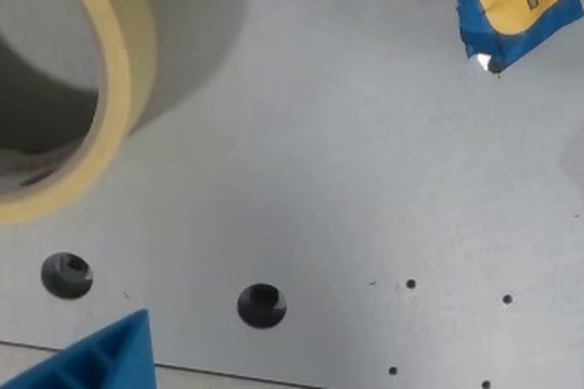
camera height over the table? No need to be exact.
369 mm.
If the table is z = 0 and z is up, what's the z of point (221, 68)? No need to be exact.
0 mm.
